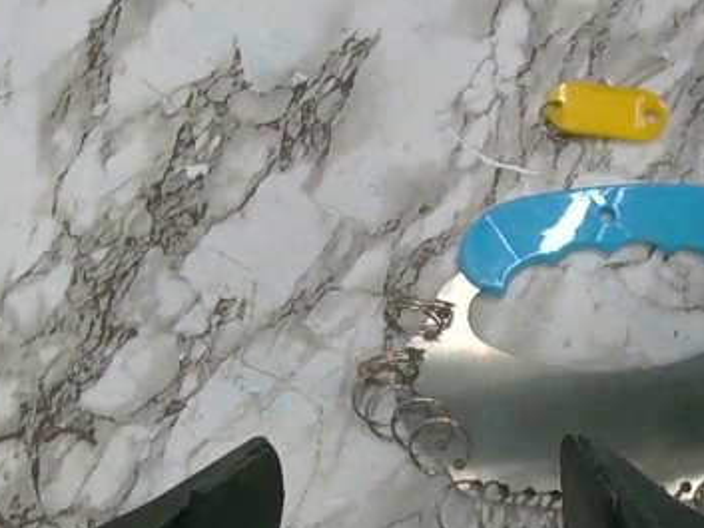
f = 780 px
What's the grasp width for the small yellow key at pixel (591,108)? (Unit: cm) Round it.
2 centimeters
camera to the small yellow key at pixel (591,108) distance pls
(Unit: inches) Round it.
12 inches
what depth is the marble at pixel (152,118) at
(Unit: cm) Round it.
31 centimeters
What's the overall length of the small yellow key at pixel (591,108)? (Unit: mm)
49 millimeters
